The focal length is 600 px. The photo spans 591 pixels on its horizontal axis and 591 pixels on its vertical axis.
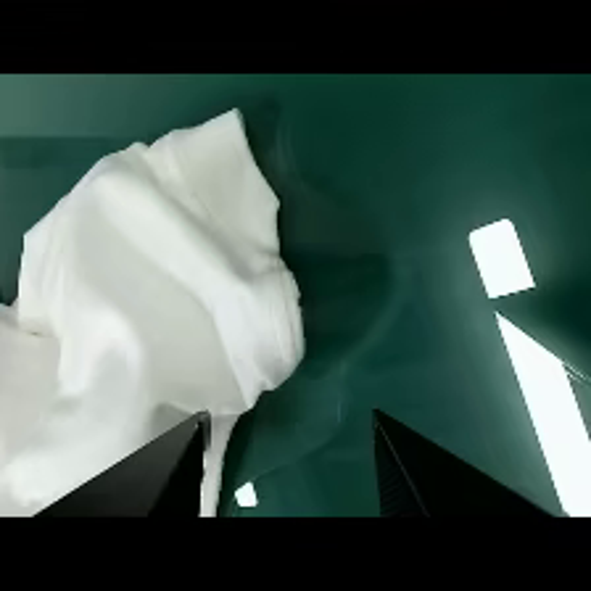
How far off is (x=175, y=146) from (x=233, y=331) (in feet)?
0.245

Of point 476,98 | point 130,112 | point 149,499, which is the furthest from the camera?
point 130,112

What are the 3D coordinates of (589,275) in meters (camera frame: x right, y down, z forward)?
(0.098, -0.016, 0.179)

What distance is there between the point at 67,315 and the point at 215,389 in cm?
6.9

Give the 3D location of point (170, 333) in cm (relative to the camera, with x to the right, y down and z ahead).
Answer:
(-3.3, 0.2, 22.8)

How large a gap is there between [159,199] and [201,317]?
48 mm

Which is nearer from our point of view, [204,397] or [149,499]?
[149,499]

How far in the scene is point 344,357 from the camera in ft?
0.813

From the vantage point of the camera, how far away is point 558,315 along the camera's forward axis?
18.7 centimetres

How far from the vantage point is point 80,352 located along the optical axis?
0.241m

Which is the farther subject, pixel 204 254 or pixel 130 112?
pixel 130 112

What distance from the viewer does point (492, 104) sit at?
0.187m

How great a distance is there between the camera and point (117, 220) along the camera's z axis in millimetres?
235

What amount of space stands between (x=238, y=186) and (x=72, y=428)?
0.117 metres

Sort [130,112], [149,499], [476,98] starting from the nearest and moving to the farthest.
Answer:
[149,499]
[476,98]
[130,112]

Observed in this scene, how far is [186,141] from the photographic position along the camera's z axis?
0.755 feet

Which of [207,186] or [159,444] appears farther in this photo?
[207,186]

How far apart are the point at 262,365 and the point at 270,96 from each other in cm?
11.0

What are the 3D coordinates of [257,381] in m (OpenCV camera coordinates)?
(0.000, 0.019, 0.219)

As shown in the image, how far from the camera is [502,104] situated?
18.5 cm

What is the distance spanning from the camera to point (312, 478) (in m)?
0.278

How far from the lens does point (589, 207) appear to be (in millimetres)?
175

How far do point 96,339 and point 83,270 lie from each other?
1.11 inches
